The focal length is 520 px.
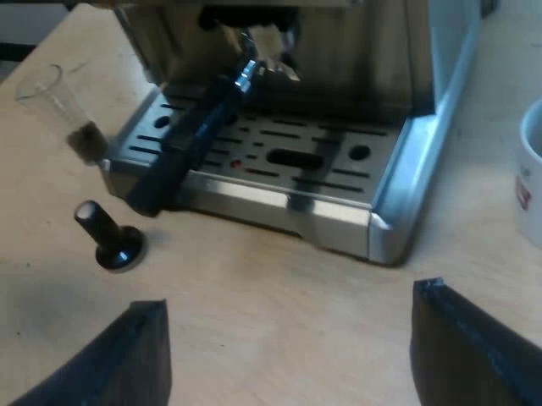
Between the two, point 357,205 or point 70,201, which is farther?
point 70,201

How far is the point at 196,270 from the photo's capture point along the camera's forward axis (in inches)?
19.20

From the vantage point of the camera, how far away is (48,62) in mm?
802

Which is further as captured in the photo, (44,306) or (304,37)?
(44,306)

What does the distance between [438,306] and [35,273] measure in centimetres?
52.3

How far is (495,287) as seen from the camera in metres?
0.403

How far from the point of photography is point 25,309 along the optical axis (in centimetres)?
51.3

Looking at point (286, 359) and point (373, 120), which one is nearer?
point (286, 359)

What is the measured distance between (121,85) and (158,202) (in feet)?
1.416

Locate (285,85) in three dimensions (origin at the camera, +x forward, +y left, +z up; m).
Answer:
(0.506, -0.007, 0.124)

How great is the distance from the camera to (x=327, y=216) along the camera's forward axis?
418 millimetres

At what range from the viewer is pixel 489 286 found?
40.5cm

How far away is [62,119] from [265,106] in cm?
22.5

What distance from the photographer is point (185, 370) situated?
16.85 inches

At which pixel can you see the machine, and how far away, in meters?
(253, 203), 0.456 meters

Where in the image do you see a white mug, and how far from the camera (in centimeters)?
(529, 178), 37.0 centimeters

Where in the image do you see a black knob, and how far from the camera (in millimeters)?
(110, 237), 492 millimeters

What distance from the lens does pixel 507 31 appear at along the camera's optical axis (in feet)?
1.884

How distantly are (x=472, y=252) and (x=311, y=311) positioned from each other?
5.52 inches

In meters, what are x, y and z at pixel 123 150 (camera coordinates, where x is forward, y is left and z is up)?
(0.532, 0.159, 0.063)
